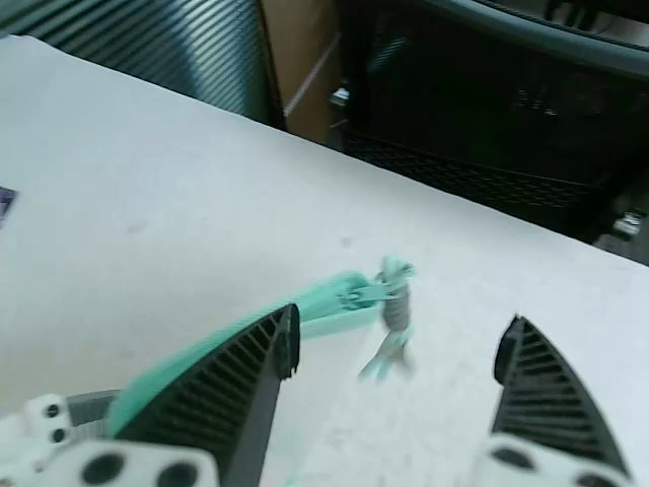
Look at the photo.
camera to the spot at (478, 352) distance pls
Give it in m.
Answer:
0.411
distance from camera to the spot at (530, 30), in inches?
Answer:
17.1
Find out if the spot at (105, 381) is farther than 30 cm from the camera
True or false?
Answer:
True
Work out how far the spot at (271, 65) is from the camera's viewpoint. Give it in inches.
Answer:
44.6
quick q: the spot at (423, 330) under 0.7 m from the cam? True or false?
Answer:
True
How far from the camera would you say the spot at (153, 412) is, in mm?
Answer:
86
